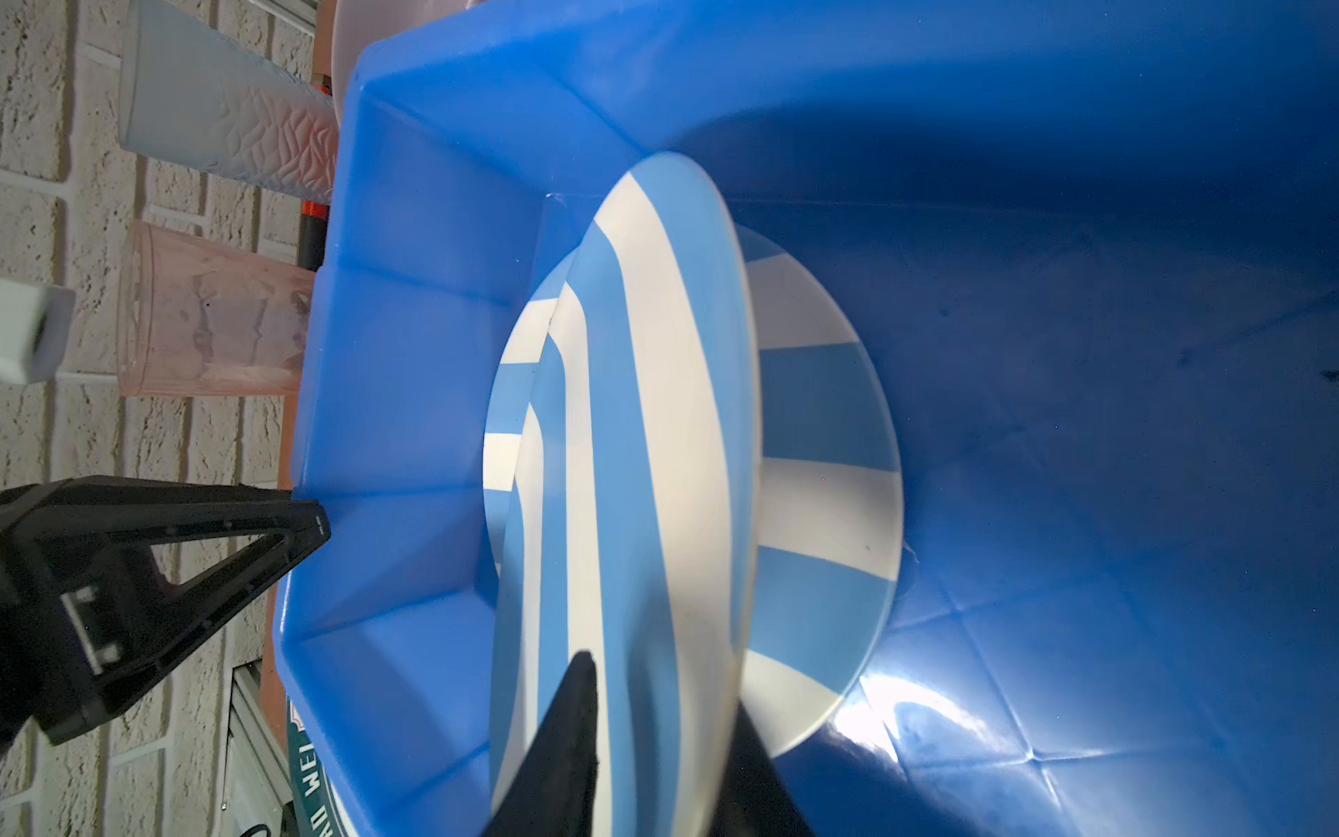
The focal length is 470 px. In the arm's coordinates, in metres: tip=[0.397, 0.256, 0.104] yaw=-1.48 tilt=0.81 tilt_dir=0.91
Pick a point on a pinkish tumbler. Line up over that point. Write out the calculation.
Pinkish tumbler: at (210, 311)
Spot straight below the gripper: (637, 676)
Offset right in the image ~ -0.261 m
Offset up in the image ~ 0.105 m
Image right, in the arm's axes = (cos(yaw), sin(yaw)) = (cos(-1.48), sin(-1.48)) = (0.091, -0.996)
Image up, in the arm's axes = (-sin(yaw), cos(yaw)) = (0.996, 0.091)
Move = offset right * image right + offset up * image up = -0.261 * (0.091, -0.996) + 0.105 * (0.996, 0.091) = (0.081, 0.270) m
Goal = tip + move = (0.397, 0.256) + (0.081, 0.270) = (0.478, 0.526) m
Length of the move = sqrt(0.081**2 + 0.270**2) = 0.282 m
Already lined up (within 0.02 m)? 0.282 >= 0.02, so no
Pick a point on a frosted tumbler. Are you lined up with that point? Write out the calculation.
Frosted tumbler: at (217, 119)
Spot straight below the gripper: (637, 676)
Offset right in the image ~ -0.307 m
Offset up in the image ~ 0.223 m
Image right, in the arm's axes = (cos(yaw), sin(yaw)) = (cos(-1.48), sin(-1.48)) = (0.091, -0.996)
Image up, in the arm's axes = (-sin(yaw), cos(yaw)) = (0.996, 0.091)
Move = offset right * image right + offset up * image up = -0.307 * (0.091, -0.996) + 0.223 * (0.996, 0.091) = (0.194, 0.326) m
Goal = tip + move = (0.397, 0.256) + (0.194, 0.326) = (0.591, 0.582) m
Length of the move = sqrt(0.194**2 + 0.326**2) = 0.379 m
Lined up (within 0.02 m)? 0.379 >= 0.02, so no
